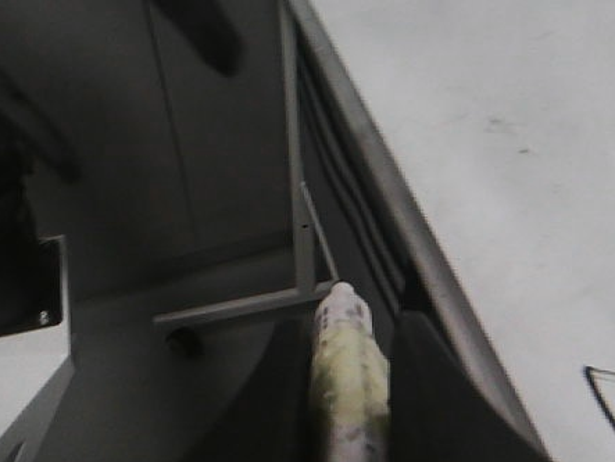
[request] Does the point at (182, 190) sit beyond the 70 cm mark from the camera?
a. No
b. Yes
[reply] b.
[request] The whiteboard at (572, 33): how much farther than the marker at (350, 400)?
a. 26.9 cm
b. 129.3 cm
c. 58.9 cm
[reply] a.
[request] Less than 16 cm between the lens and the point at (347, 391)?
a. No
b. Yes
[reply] b.
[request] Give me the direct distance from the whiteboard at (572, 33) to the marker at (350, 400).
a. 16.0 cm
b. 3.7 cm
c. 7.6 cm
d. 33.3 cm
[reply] d.
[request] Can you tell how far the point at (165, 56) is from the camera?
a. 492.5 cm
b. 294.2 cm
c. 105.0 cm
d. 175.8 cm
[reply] c.
